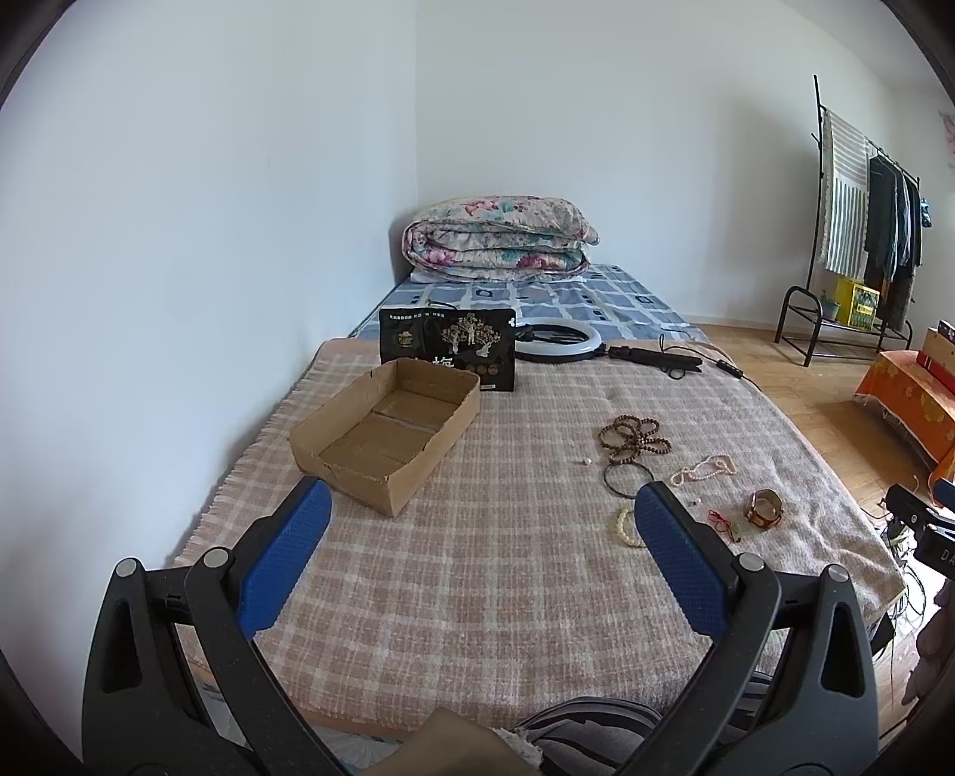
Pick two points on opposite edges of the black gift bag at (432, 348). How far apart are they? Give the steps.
Real size ~ 23.4 cm
Opposite edges: (379, 347), (514, 350)
Size in pixels = sqrt((514 - 379)**2 + (350 - 347)**2) = 135 px
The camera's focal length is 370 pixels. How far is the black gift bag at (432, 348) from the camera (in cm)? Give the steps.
Depth = focal length * real size / size in pixels = 370 * 23.4 / 135 = 64.1 cm
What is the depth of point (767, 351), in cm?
159.9
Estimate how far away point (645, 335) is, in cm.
91.3
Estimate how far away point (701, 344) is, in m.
0.832
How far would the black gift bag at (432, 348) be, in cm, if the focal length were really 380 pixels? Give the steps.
Depth = focal length * real size / size in pixels = 380 * 23.4 / 135 = 65.9 cm
